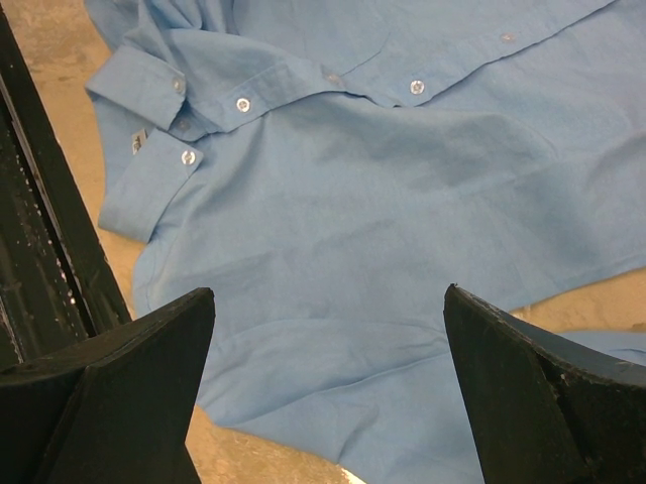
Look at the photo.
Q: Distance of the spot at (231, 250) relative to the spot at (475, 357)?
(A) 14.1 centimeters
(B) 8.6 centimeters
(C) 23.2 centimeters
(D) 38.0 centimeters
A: C
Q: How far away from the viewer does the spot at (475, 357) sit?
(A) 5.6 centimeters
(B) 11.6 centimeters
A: B
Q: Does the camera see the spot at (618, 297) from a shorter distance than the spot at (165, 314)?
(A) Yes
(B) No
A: B
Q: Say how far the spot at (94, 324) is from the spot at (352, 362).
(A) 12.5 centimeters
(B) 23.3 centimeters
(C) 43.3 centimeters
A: B
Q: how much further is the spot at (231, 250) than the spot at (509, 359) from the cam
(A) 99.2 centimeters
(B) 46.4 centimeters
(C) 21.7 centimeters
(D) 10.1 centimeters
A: C
